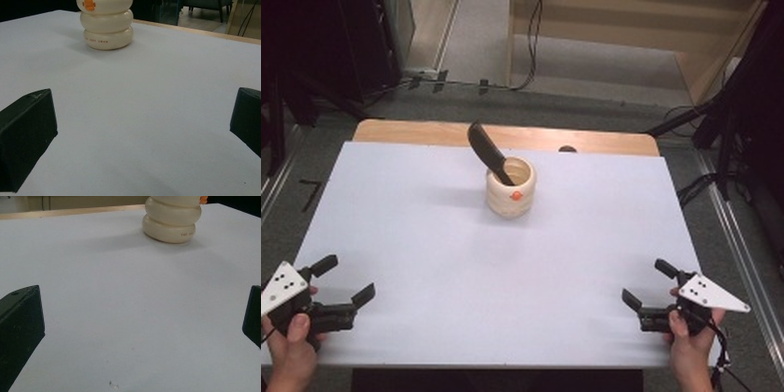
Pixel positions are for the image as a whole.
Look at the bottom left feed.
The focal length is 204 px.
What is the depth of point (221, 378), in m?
0.17
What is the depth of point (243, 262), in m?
0.35
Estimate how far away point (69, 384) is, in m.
0.15
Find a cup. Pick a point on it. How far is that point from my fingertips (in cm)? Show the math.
Where the fingertips would meet: pixel (138, 302), depth ≈ 11.4 cm
Cup: pixel (174, 212), depth ≈ 33.8 cm
Forward = object depth - fingertip depth = 33.8 - 11.4 = 22.4 cm
Right of the fingertips ≈ 7.9 cm
Down from the fingertips ≈ -13.5 cm
Straight-line distance = √(forward² + right² + down²) = √(22.4² + 7.9² + (-13.5)²) = 27.3 cm
